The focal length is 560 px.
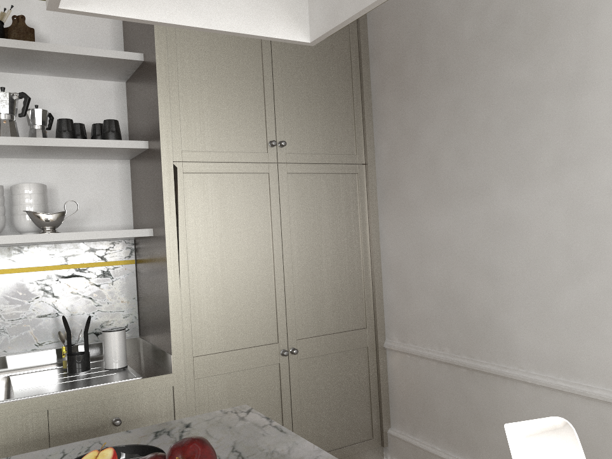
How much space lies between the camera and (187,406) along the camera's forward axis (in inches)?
89.4

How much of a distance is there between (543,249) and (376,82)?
1191 millimetres

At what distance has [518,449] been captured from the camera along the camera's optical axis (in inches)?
16.9

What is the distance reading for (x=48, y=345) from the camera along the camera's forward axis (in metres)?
2.48

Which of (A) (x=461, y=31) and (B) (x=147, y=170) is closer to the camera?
(A) (x=461, y=31)

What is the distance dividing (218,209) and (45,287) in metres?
0.86

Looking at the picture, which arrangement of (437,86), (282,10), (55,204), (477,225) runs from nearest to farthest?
(282,10), (477,225), (437,86), (55,204)

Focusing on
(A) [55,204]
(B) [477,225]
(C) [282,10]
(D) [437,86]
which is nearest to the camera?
(C) [282,10]

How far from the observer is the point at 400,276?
2624 millimetres

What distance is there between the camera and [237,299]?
7.88 ft

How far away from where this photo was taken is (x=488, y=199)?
214cm

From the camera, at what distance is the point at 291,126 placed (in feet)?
8.39

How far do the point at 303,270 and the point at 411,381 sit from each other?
717 millimetres

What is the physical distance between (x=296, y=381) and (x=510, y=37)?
1656 mm

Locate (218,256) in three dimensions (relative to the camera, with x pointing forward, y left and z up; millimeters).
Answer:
(2364, 366, -114)

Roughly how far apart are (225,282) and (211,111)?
0.72 metres

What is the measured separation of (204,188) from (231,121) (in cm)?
32

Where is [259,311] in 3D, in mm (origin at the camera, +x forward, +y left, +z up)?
(2450, 200, -356)

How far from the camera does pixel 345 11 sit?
824 millimetres

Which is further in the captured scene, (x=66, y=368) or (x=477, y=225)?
(x=66, y=368)

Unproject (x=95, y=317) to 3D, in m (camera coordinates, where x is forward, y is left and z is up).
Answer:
(2.58, 0.96, -0.40)

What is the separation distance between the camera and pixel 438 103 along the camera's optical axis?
92.6 inches
